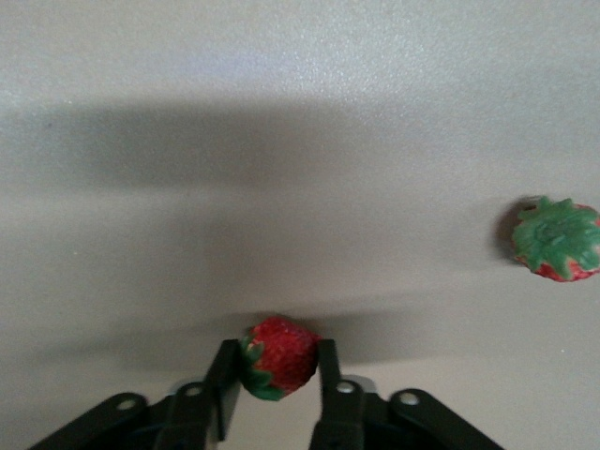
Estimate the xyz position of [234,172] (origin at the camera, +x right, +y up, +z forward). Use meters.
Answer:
(-0.025, 0.020, 0.136)

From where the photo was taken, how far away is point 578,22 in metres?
0.12

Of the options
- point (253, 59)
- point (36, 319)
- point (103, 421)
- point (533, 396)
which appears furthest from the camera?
point (533, 396)

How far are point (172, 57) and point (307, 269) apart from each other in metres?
0.09

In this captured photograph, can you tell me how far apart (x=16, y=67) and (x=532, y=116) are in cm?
18.3

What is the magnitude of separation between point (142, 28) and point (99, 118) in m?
0.03

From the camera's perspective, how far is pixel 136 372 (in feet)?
0.53

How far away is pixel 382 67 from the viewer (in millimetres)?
127

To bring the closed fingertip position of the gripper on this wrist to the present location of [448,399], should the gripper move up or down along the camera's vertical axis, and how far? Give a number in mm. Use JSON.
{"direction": "down", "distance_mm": 24}

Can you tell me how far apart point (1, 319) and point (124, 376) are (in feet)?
0.18

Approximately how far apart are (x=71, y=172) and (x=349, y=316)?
12.4cm

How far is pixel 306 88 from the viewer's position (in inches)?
5.04

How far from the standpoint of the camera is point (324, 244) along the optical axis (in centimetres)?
14.7

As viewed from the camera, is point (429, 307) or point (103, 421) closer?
point (103, 421)

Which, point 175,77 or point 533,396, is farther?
point 533,396

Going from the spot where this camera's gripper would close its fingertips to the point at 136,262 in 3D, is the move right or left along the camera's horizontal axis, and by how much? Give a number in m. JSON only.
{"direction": "left", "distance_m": 0.056}

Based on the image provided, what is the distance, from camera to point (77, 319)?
0.15 metres

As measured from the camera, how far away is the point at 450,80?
0.422ft

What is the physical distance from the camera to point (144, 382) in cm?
16.4

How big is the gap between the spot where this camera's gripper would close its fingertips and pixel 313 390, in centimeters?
2.4

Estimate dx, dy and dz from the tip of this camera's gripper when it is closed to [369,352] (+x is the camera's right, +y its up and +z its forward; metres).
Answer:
(0.041, 0.003, 0.000)

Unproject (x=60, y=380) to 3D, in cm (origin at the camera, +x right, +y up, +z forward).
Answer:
(-10.9, -6.9, 16.2)

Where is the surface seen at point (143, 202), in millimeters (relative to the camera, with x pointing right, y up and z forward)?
(-61, 9, 138)

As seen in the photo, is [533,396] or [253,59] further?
[533,396]

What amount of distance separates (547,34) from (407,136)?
58 mm

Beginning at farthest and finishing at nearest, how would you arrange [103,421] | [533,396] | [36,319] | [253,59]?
[533,396], [36,319], [253,59], [103,421]

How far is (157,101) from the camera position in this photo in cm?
12.7
